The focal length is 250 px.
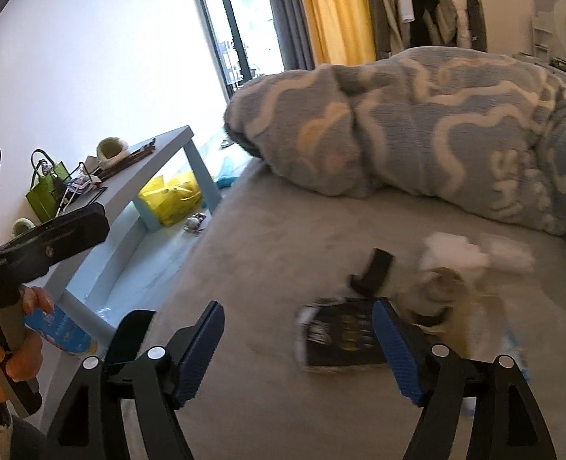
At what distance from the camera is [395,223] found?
24.8 cm

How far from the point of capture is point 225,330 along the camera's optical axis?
0.186 metres

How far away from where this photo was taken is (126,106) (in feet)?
3.343

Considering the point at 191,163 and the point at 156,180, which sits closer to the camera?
the point at 191,163

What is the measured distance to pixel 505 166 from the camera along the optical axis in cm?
17.8

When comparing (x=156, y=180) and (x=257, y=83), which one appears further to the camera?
(x=156, y=180)

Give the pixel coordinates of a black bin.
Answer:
(126, 336)

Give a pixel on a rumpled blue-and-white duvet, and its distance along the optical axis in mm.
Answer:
[439, 133], 205 mm

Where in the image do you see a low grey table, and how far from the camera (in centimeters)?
[136,174], 56.4 centimeters

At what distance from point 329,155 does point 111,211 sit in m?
0.517

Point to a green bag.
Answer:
(48, 193)

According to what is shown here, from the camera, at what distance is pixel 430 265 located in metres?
0.159

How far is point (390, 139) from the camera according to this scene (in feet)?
0.753

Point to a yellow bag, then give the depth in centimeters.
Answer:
[173, 197], 114.6 centimeters

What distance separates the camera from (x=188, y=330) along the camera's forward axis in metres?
0.090

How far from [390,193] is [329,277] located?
15.0cm

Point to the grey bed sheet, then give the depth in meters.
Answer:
(266, 270), 0.227 meters

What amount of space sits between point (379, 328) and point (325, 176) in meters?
0.202

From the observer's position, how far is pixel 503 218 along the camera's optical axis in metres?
0.203

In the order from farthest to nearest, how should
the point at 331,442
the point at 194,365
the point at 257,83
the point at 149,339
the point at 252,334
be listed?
1. the point at 257,83
2. the point at 149,339
3. the point at 252,334
4. the point at 331,442
5. the point at 194,365

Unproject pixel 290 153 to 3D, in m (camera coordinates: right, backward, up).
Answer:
(0.008, -0.253, 0.081)

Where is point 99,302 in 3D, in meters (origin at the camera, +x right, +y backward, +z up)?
(-0.838, -0.866, -0.321)

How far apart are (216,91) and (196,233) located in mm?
1530
